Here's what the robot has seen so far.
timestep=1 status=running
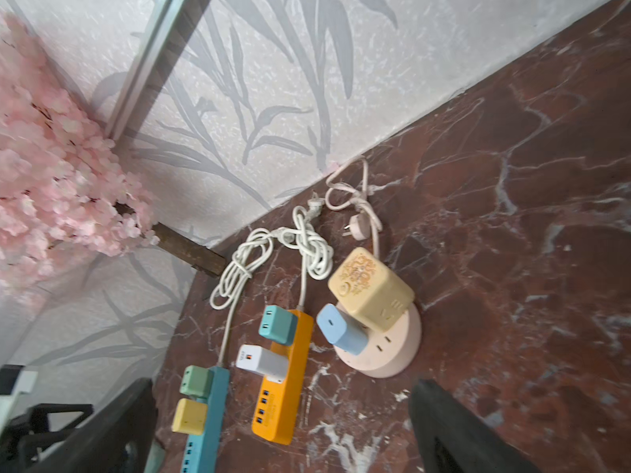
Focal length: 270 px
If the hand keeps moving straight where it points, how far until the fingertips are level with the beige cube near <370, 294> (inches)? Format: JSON {"estimate_in": 5.7}
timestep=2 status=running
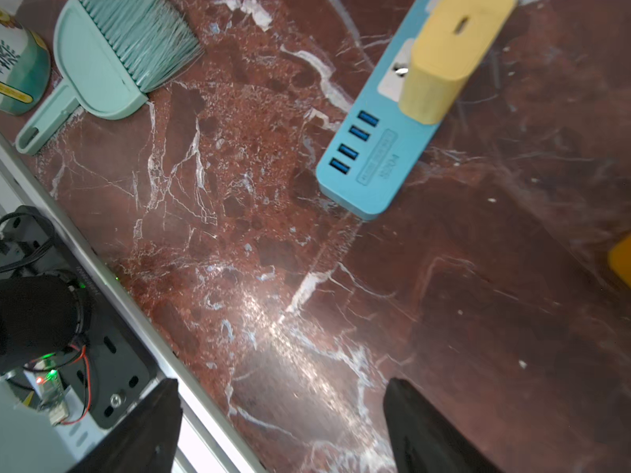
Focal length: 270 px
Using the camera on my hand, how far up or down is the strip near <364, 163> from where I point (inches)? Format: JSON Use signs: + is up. {"up_in": 2.1}
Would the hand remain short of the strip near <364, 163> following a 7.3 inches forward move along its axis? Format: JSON {"estimate": false}
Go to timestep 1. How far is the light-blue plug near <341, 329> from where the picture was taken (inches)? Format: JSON {"estimate_in": 11.0}
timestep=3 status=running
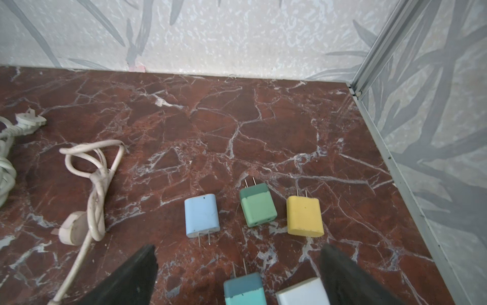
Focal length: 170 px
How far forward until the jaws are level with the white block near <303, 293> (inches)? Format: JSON {"estimate_in": 1.5}
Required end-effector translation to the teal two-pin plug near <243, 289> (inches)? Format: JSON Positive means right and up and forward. {"right_in": 0.2, "up_in": -4.4, "forward_in": 1.6}
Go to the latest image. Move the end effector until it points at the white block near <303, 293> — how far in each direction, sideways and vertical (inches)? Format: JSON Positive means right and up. {"right_in": 2.7, "up_in": -4.5}
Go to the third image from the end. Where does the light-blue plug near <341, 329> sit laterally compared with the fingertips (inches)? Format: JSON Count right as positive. {"right_in": 2.4}
